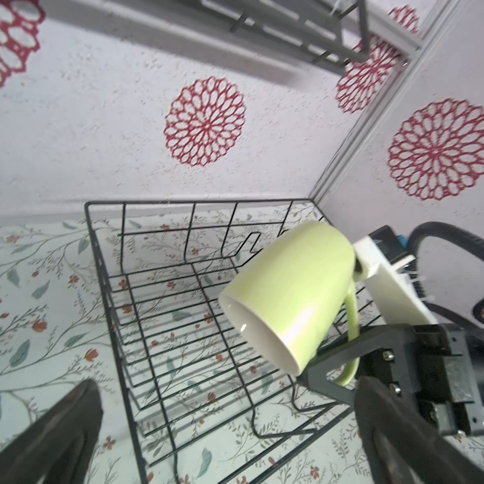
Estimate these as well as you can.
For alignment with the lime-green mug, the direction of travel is right.
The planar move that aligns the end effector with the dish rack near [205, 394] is 0.041 metres left and 0.240 metres down.
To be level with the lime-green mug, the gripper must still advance 0.070 metres.
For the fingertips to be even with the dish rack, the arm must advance 0.168 metres.
